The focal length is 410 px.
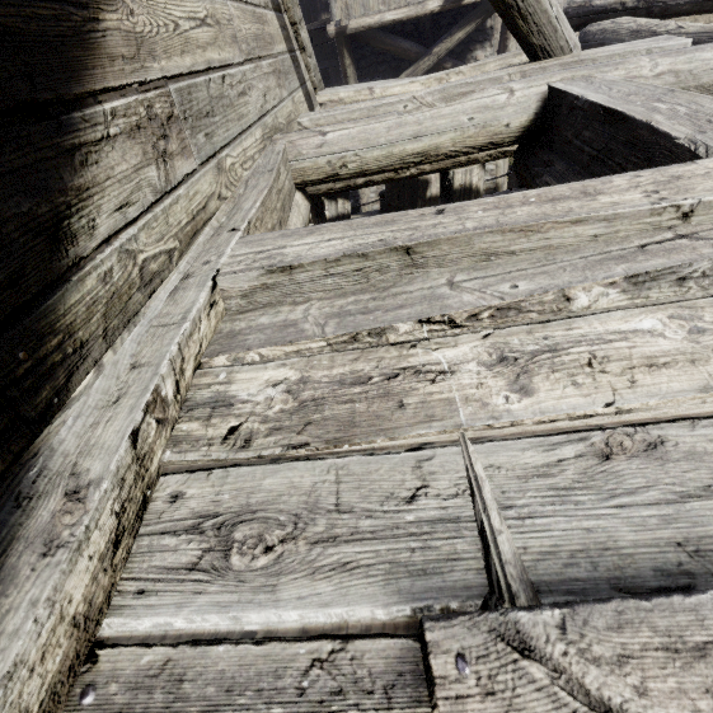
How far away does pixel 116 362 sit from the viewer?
3.87 ft

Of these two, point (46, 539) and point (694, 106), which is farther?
point (694, 106)

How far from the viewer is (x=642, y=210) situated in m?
1.47

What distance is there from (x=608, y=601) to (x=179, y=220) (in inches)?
73.8

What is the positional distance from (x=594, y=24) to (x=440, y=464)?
801 cm

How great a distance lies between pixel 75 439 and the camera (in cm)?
97

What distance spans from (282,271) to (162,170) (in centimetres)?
66

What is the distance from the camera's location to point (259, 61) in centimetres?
349

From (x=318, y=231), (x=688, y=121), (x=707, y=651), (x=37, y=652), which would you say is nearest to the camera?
(x=707, y=651)

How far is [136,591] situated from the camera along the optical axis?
0.85 metres

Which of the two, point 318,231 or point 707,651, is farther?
point 318,231

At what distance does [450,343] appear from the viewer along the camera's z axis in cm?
129

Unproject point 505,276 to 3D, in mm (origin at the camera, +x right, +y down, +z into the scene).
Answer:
(513, -274, 1431)

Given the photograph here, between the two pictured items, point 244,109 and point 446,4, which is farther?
point 446,4

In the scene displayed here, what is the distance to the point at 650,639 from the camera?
0.58 meters

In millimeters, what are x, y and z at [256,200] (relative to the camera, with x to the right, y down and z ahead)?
(-553, -852, 2268)

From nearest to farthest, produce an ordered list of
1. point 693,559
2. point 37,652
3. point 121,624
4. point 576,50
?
point 37,652, point 693,559, point 121,624, point 576,50

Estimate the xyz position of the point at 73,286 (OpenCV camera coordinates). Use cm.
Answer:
(-78, -19, 112)

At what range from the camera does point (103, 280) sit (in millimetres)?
1238

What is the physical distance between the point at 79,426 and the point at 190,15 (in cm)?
230

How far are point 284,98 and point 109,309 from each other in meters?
3.84

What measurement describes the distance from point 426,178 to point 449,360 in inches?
286

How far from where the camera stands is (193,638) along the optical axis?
2.48 feet
